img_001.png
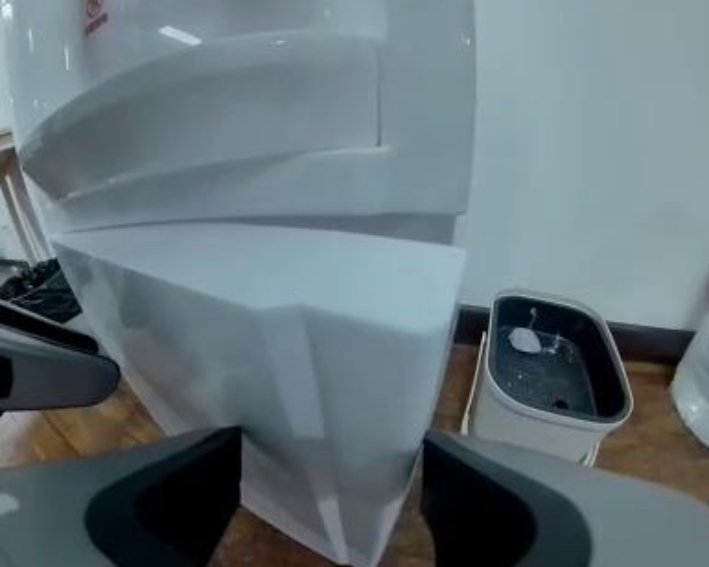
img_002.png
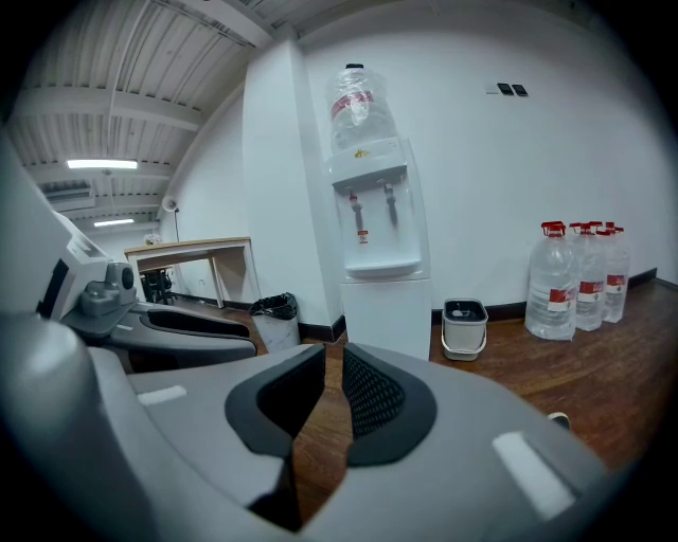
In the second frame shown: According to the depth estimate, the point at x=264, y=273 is 96.5 centimeters from the camera.
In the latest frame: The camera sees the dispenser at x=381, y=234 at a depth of 48.7 centimeters.
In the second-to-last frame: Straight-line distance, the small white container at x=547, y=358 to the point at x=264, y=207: 42.0 centimeters.
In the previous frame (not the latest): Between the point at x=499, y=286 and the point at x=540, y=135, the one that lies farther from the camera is the point at x=499, y=286.
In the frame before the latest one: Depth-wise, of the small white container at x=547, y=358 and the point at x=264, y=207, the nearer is the point at x=264, y=207.
